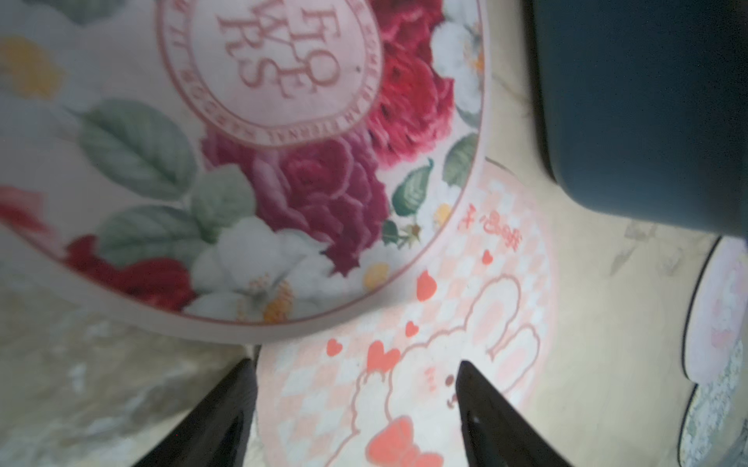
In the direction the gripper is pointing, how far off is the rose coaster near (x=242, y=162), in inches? about 0.5 inches
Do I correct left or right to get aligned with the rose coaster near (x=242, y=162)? left
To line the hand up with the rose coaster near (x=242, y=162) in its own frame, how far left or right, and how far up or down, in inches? left: 1.4 inches, up: 2.7 inches
